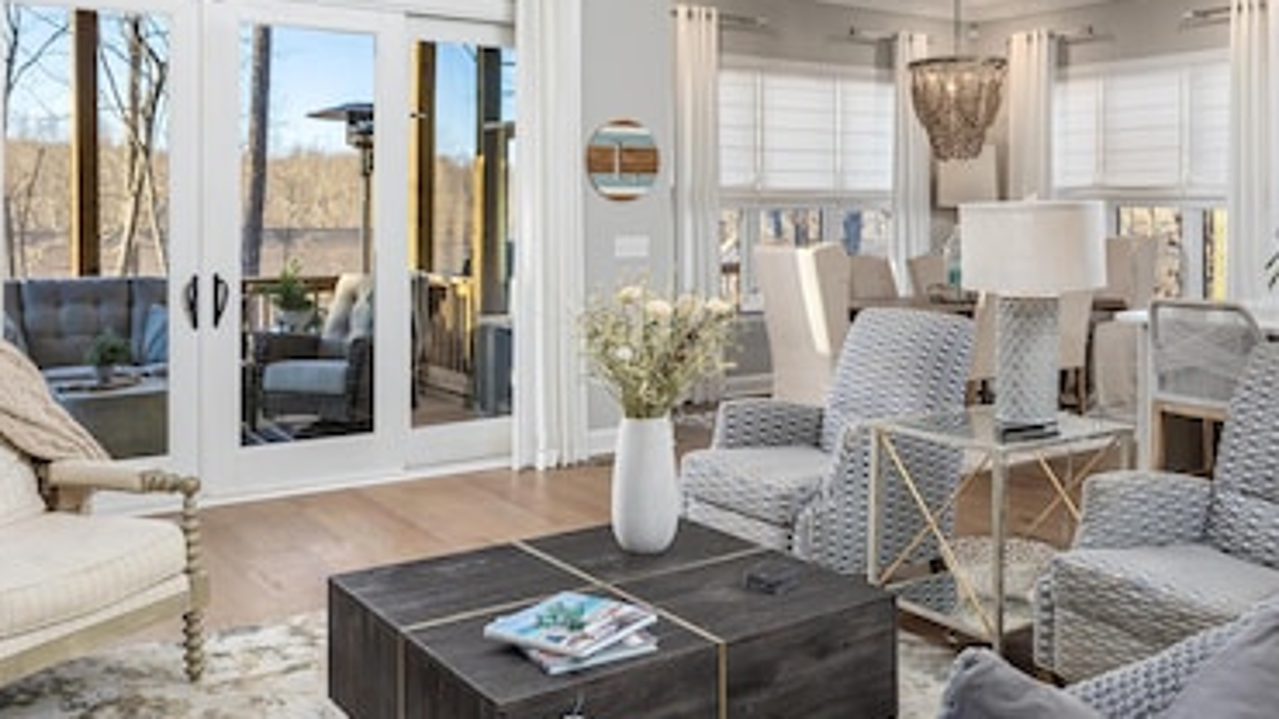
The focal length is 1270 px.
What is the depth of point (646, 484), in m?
3.074
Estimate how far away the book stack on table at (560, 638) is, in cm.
248.2
